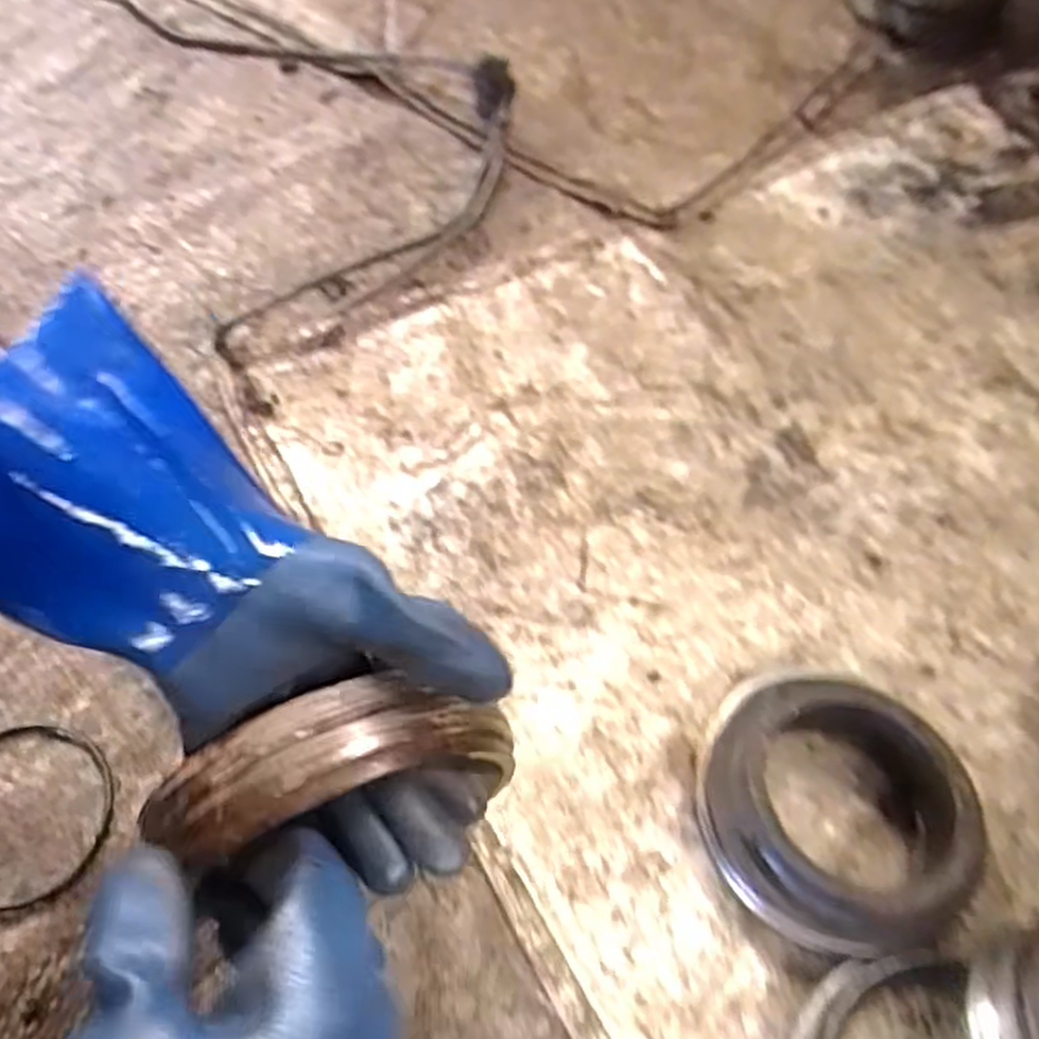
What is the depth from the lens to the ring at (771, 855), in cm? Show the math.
Edge pixels: (695, 817), (983, 817)
Real size across the view ≈ 16.7 cm
Size in pixels = 983 − 695 = 288 px
Focal length ≈ 840 px
Distance = focal length × real size ÷ size in pixels = 840 × 16.7 ÷ 288 = 48.7 cm
